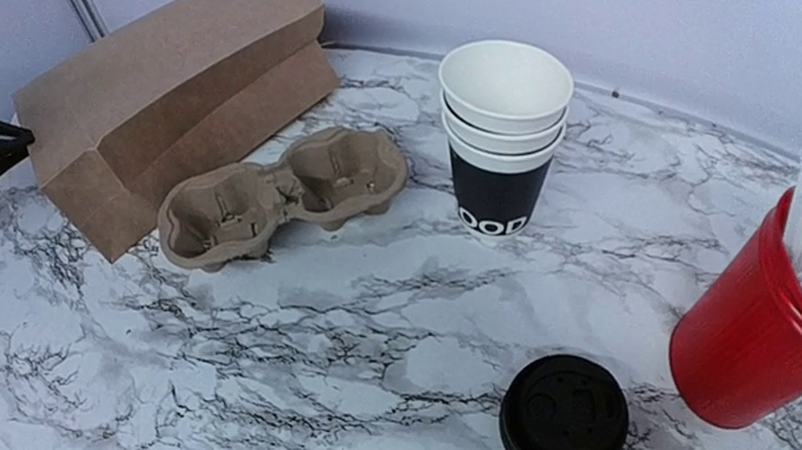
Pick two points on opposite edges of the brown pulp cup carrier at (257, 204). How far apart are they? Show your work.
True size ≈ 21.4 cm
Opposite edges: (160, 239), (402, 154)
Size in the image = √((402 - 160)² + (239 - 154)²) = 256 px
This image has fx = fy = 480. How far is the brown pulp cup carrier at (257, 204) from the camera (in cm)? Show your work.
Distance from the camera = focal length · true size / size in the image = 480 · 21.4 / 256 = 40.1 cm
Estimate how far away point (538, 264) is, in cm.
36.7
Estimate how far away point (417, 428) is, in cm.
31.7
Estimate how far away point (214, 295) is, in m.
0.394
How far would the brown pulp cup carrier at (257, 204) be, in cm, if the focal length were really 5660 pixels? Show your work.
Distance from the camera = focal length · true size / size in the image = 5660 · 21.4 / 256 = 473.1 cm
